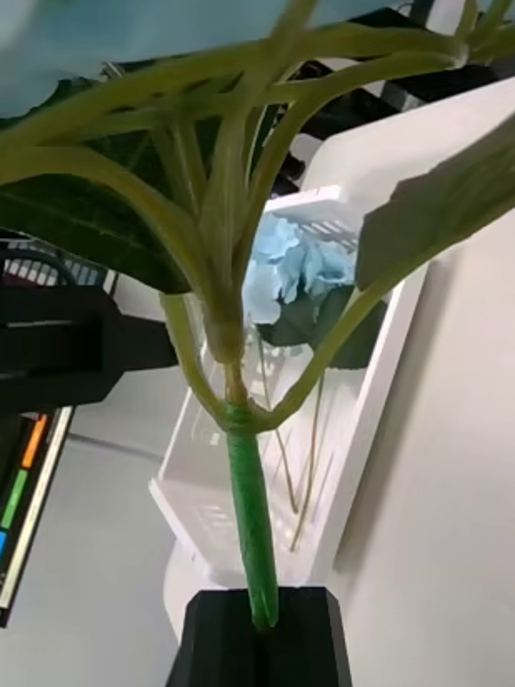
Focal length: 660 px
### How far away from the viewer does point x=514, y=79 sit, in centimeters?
about 59.2 cm

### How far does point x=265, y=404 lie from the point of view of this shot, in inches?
about 32.5 in

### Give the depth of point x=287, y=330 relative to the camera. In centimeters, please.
about 69.5 cm

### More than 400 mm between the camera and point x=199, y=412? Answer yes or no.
yes

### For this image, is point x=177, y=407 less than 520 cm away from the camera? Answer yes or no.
yes

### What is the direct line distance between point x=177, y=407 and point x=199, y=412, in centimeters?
about 160.4 cm

